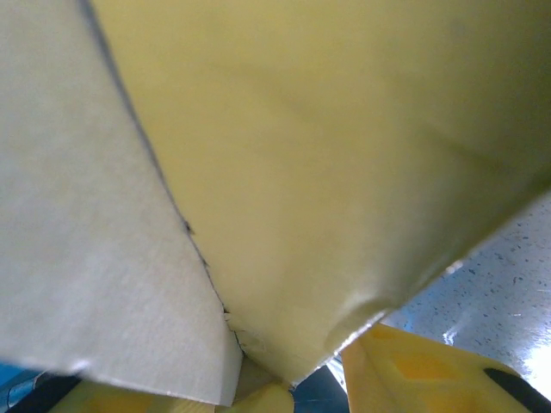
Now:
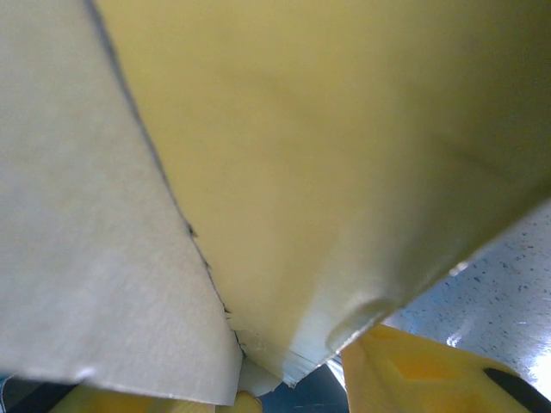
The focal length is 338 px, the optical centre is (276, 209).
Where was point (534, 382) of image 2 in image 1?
[529, 375]
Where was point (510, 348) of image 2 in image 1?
[505, 341]
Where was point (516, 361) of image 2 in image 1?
[510, 354]
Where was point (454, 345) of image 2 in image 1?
[451, 341]
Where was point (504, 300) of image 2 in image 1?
[499, 292]
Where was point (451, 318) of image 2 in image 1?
[446, 312]
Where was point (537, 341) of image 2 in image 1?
[532, 333]
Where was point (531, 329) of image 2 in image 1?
[526, 321]
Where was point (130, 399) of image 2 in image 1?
on the gripper
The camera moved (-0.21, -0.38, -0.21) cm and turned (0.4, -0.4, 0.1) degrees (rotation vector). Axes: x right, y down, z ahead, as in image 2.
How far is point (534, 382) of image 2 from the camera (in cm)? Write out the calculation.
Same point in image 1: (529, 375)
Lens distortion: small
Corrected for the turn = (529, 375) rotated by (-0.4, 0.4, -0.1) degrees = (534, 378)
Disparity in y = 378 - 382 = -4 px, too small to triangulate
Estimated depth ~ 22.9 cm
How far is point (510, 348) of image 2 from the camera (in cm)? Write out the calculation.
Same point in image 1: (505, 341)
Lens distortion: small
Corrected for the turn = (505, 341) rotated by (-0.4, 0.4, -0.1) degrees = (509, 344)
Disparity in y = 344 - 348 = -4 px, too small to triangulate
Estimated depth ~ 22.6 cm
